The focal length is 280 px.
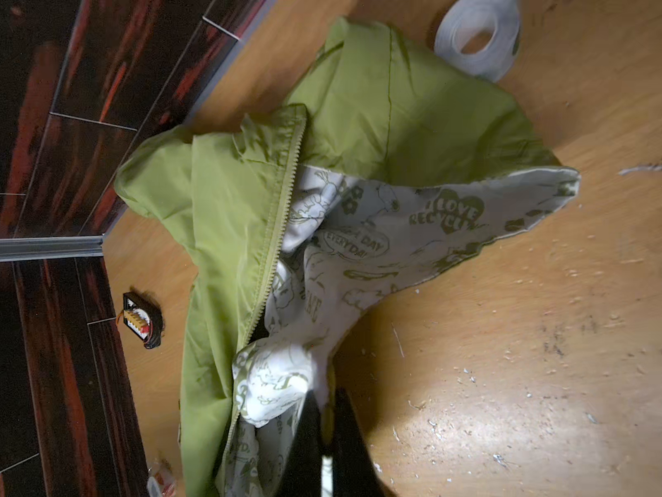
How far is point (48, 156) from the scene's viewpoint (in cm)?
44.6

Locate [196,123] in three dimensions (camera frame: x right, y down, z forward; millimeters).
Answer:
(-217, -190, 440)

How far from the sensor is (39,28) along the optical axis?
29.0 cm

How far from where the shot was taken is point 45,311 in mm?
649

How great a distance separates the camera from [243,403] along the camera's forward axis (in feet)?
0.552

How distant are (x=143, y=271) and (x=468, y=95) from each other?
25.52 inches

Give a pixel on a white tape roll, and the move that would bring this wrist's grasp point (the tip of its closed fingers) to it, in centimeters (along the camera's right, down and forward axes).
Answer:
(475, 38), offset (11.5, -20.3, 12.2)

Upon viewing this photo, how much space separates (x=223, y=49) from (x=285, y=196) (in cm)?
32.7

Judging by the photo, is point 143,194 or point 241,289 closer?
point 241,289

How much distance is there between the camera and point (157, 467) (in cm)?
59.9

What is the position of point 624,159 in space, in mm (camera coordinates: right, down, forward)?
(186, -53, 179)

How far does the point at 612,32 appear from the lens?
0.178 metres

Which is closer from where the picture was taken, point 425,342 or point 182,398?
point 425,342

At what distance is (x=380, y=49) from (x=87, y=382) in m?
0.893

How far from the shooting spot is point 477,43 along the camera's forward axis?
0.216 metres

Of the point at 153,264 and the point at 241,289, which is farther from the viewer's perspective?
the point at 153,264

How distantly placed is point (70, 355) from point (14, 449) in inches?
6.87

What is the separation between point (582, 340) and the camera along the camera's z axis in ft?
0.646
